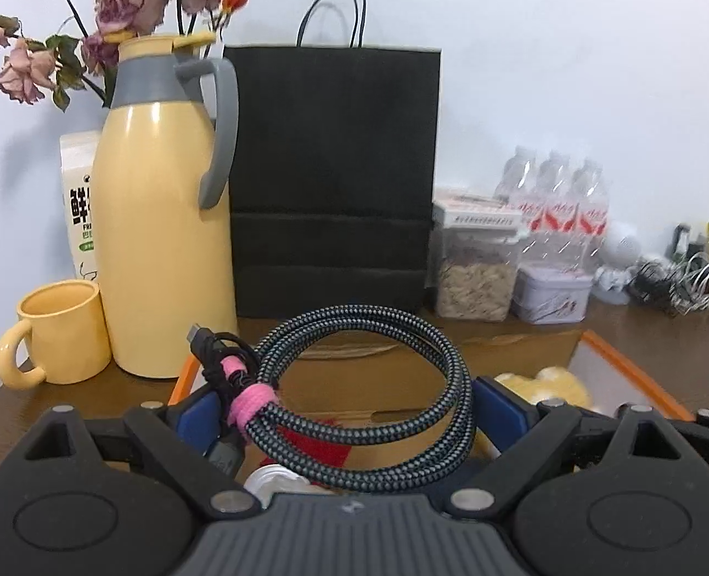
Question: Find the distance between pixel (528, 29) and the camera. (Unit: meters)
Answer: 0.490 meters

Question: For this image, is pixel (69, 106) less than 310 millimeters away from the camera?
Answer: no

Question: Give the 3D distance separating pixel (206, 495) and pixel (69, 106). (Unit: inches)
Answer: 26.3 inches

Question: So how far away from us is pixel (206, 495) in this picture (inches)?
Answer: 2.4 inches

